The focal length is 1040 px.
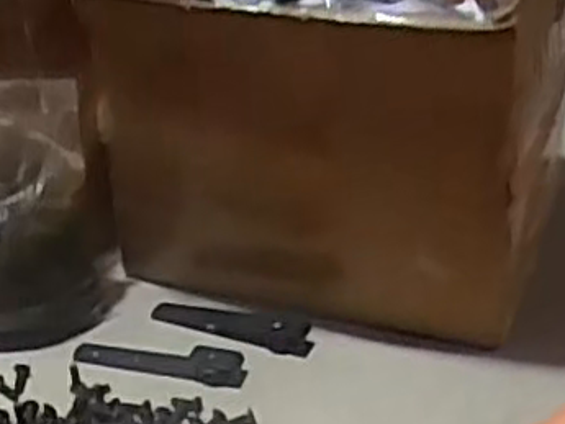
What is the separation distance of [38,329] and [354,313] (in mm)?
237

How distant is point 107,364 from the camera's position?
749 mm

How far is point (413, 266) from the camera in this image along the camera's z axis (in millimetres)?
745

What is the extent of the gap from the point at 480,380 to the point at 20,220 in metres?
0.344

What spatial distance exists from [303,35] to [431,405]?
25.8 cm

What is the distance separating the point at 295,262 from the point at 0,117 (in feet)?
0.833

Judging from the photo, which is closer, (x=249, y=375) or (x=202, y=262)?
(x=249, y=375)

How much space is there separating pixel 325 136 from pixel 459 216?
0.358ft

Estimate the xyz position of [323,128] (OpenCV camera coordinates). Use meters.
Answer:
(0.028, -0.056, 0.699)

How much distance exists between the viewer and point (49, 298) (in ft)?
2.528

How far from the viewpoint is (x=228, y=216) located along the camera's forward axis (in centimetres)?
78.1

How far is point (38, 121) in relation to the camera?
2.532 feet

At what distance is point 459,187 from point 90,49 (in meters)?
0.281

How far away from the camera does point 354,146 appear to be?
27.82 inches

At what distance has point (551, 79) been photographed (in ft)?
2.495

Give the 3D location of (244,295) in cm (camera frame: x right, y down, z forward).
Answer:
(-3.0, 6.7, 82.9)

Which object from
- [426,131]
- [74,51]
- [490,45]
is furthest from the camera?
[74,51]

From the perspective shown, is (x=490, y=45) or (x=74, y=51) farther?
(x=74, y=51)

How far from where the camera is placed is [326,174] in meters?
0.725

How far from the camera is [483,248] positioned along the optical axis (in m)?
0.719

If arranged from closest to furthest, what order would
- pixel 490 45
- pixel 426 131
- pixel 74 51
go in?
1. pixel 490 45
2. pixel 426 131
3. pixel 74 51

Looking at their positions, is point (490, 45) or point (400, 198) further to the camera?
point (400, 198)

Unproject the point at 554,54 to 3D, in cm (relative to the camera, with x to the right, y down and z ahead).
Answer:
(19.9, -11.5, 75.8)
